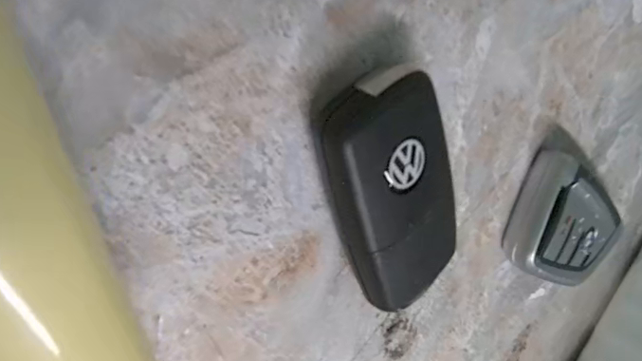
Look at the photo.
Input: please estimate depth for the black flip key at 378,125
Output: 14.7 cm
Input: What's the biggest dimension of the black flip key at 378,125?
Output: 6.2 cm
